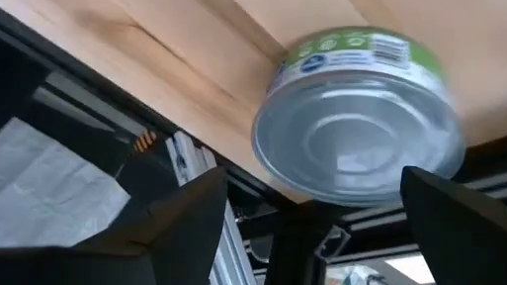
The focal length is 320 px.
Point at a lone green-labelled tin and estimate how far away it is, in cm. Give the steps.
Position in the image: (362, 120)
Opposite edges: (253, 150), (446, 87)
Size in pixels = √((446 - 253)² + (150 - 87)²) = 203 px
Physical size ≈ 8.2 cm
Distance = focal length · physical size / size in pixels = 320 · 8.2 / 203 = 12.9 cm
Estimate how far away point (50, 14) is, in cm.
15.1
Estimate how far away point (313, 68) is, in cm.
11.5
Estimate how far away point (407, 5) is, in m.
0.119
